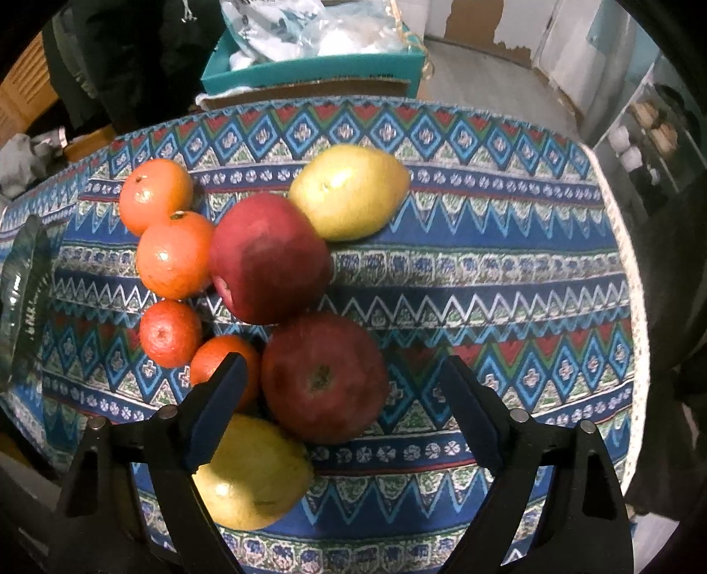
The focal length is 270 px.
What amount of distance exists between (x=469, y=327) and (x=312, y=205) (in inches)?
5.20

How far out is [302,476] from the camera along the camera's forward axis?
109 mm

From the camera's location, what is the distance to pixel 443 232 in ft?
0.644

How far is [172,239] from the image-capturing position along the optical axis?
0.141 metres

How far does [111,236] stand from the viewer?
18.9 cm

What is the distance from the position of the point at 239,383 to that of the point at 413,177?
7.64 inches

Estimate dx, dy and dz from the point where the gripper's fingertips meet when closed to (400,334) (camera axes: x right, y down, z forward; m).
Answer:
(0.038, -0.004, 0.048)

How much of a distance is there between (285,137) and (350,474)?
26.4 centimetres

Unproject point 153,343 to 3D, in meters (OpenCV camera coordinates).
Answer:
(-0.115, 0.036, 0.136)

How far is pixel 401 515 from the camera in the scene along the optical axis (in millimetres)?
127

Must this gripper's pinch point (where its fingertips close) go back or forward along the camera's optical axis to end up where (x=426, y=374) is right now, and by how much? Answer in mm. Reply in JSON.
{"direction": "forward", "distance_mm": 38}

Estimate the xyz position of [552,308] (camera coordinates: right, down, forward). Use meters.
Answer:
(0.168, 0.018, 0.169)

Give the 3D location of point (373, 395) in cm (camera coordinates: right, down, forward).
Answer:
(1.5, 5.2, 12.1)

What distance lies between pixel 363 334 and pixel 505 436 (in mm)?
87

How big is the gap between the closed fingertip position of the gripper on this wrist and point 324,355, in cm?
1.2

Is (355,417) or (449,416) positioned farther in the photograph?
(449,416)

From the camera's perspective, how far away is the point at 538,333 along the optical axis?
0.549ft

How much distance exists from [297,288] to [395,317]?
7.7 cm

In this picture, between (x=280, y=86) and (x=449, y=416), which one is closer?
(x=449, y=416)

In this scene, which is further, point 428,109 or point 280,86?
point 280,86

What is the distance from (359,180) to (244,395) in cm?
13.3

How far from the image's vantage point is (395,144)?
8.19 inches

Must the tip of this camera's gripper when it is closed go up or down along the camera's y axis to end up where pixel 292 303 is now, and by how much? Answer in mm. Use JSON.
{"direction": "up", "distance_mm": 27}

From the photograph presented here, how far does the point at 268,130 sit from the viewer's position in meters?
0.209

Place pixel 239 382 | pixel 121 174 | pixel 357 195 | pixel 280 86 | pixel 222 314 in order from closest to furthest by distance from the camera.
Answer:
1. pixel 239 382
2. pixel 357 195
3. pixel 222 314
4. pixel 121 174
5. pixel 280 86

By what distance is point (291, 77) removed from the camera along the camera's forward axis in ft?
1.034

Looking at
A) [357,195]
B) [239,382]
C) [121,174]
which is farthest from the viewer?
[121,174]
